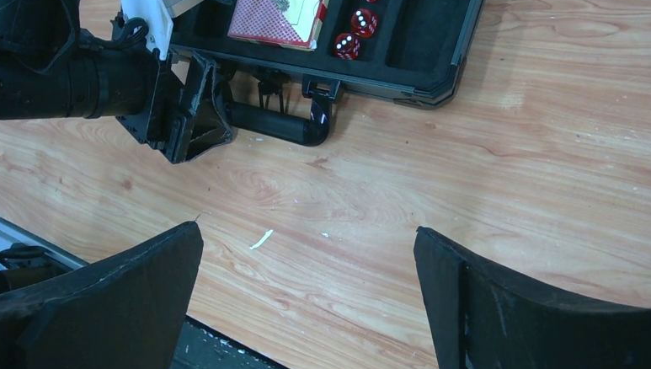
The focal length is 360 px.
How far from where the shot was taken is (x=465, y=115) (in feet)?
1.034

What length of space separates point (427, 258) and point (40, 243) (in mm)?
586

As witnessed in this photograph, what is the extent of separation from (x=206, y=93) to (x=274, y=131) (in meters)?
0.078

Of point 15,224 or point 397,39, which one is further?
point 15,224

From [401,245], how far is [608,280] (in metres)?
0.154

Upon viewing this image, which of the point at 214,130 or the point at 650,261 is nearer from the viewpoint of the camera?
the point at 650,261

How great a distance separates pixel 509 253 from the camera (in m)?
0.293

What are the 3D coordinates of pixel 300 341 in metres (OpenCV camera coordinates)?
(-0.025, 0.153, 0.350)

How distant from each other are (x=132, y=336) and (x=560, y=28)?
0.357 metres

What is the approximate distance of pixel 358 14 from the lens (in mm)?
305

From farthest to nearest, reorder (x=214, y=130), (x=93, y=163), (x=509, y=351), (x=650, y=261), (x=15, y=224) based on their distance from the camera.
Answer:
(x=15, y=224)
(x=93, y=163)
(x=214, y=130)
(x=650, y=261)
(x=509, y=351)

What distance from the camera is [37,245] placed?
1.619ft

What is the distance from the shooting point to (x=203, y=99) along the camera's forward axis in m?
0.310

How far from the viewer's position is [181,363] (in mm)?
398

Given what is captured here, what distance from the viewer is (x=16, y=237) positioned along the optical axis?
1.719 ft

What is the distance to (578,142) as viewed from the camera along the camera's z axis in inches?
11.14

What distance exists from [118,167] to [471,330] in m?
0.484

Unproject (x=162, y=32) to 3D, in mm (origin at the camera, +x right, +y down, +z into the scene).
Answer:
(-125, -116, 273)

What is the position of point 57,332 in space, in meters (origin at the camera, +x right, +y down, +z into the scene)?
(-0.052, 0.029, 0.069)

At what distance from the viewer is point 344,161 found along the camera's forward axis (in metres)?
0.351

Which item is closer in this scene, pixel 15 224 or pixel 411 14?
pixel 411 14

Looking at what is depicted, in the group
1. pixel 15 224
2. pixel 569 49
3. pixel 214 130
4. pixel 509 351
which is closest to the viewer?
pixel 509 351

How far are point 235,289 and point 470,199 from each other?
0.826ft
